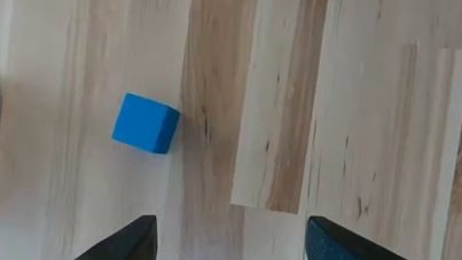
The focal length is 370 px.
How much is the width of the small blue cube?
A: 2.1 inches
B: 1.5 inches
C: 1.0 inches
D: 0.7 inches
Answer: B
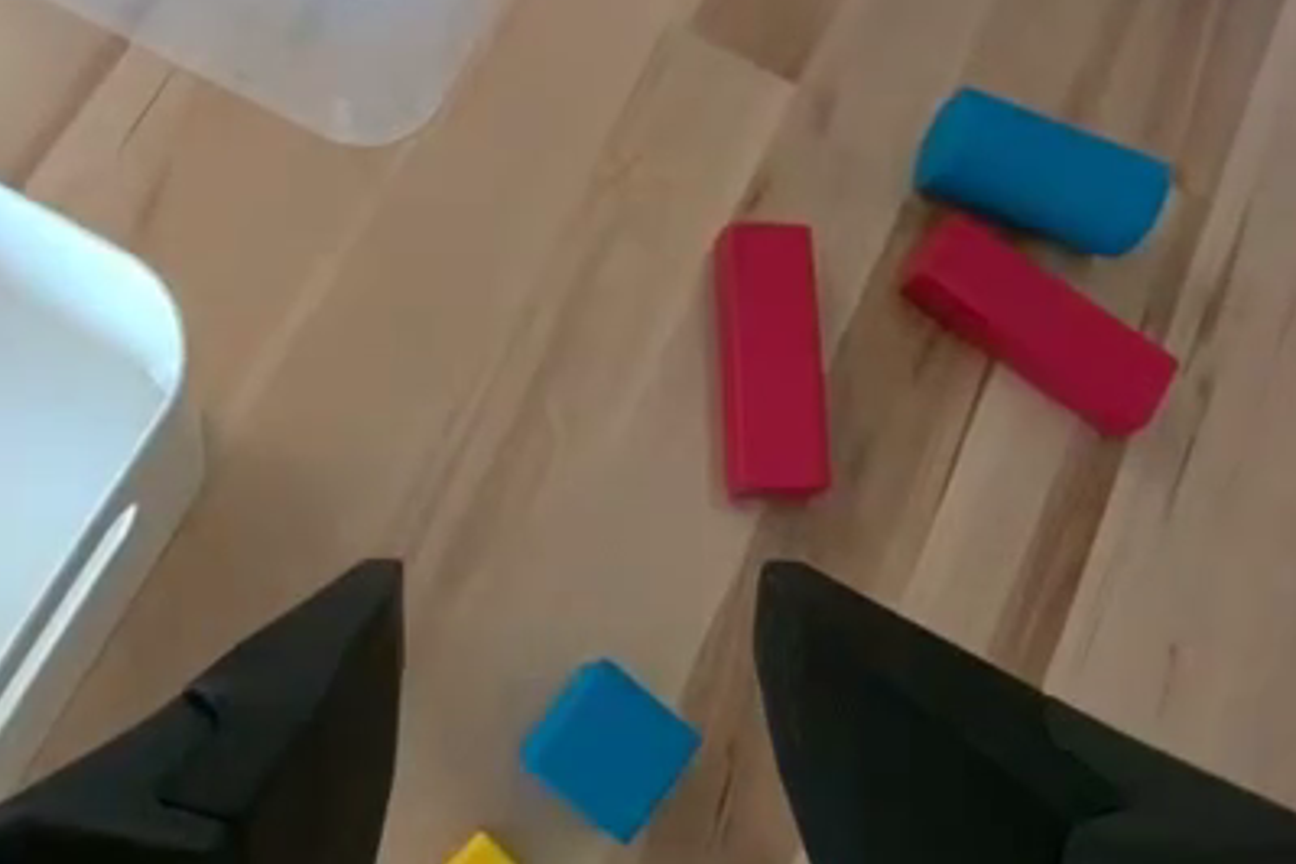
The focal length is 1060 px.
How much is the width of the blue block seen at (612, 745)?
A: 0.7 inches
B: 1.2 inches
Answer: B
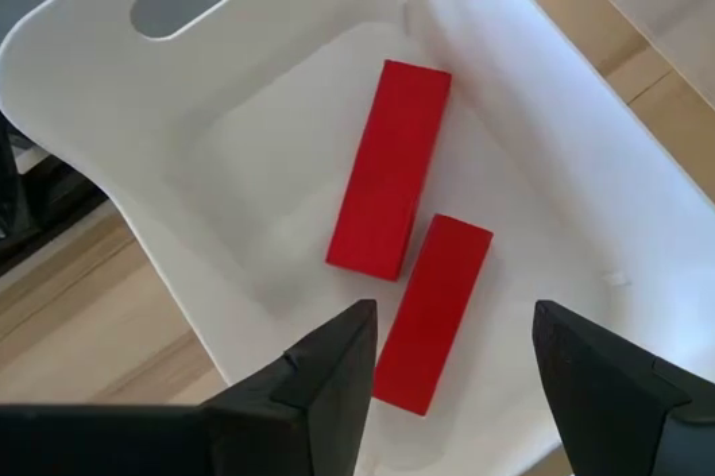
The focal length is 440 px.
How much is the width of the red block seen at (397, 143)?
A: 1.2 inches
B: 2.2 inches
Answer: A
